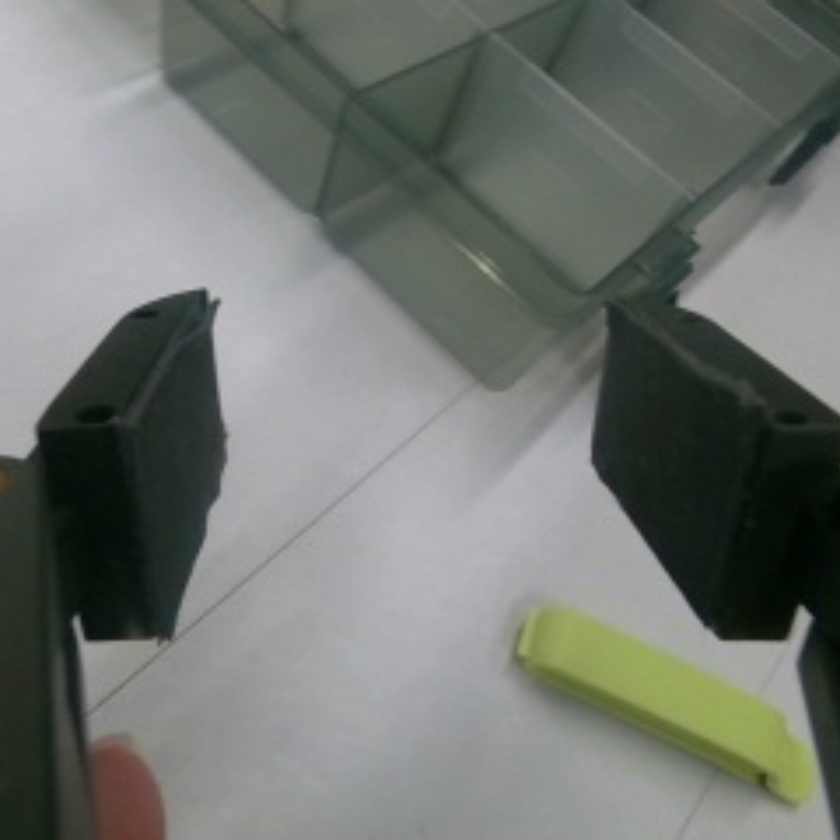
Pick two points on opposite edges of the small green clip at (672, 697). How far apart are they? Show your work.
Physical span ≈ 1.4 cm
Edge pixels: (656, 732), (688, 666)
Span in pixels = √((688 − 656)² + (732 − 666)²) = 73 px
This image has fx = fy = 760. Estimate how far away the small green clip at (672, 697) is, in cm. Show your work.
Depth = focal length × physical span ÷ span in pixels = 760 × 1.4 ÷ 73 = 14.6 cm
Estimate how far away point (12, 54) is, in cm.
19.3
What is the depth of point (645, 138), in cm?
21.3
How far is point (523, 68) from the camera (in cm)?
17.7
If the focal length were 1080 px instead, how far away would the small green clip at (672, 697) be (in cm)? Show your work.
Depth = focal length × physical span ÷ span in pixels = 1080 × 1.4 ÷ 73 = 20.7 cm
